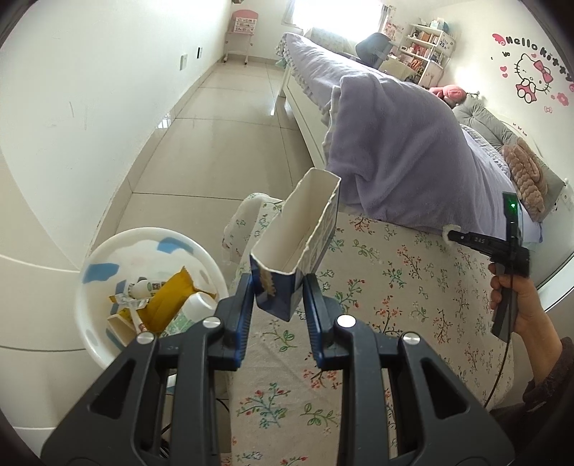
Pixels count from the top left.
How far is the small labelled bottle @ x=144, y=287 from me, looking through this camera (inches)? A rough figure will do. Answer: 11
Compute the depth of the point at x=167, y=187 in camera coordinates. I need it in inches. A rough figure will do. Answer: 27
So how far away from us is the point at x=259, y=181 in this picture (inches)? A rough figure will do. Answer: 32
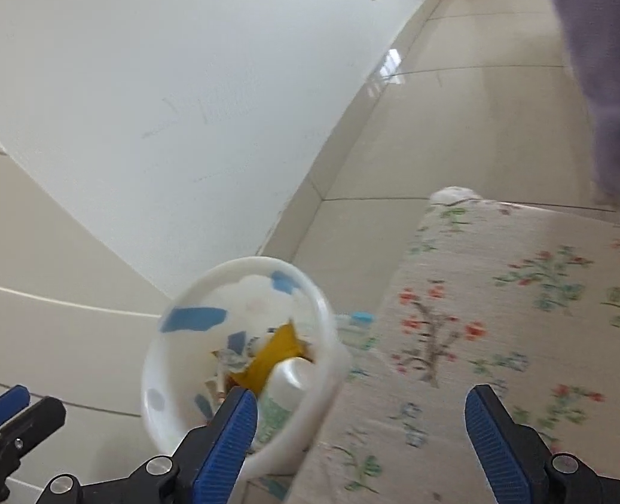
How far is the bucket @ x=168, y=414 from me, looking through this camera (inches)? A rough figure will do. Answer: 12
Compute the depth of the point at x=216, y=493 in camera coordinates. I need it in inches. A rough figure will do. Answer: 3
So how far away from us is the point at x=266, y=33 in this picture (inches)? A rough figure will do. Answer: 26
